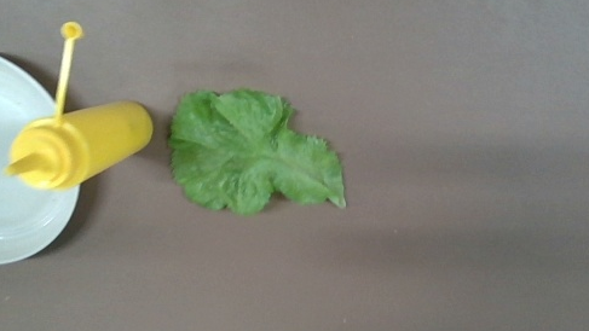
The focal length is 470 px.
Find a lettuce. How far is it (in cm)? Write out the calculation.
Pixel: (253, 154)
Edges: (171, 154), (332, 149)
Size in pixels = √((332 - 171)² + (154 - 149)²) = 161 px
Actual size ≈ 14.4 cm
Distance = focal length × actual size / size in pixels = 470 × 14.4 / 161 = 42.0 cm
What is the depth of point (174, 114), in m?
0.418
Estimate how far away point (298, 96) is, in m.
0.411
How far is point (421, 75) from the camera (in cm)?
40.3
